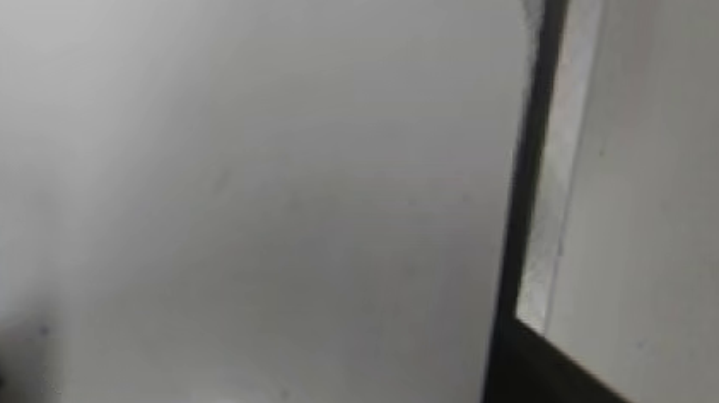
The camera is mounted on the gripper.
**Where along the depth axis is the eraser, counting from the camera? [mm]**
Maybe 100 mm.

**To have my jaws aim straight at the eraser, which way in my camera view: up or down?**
Go up to aim at the eraser.

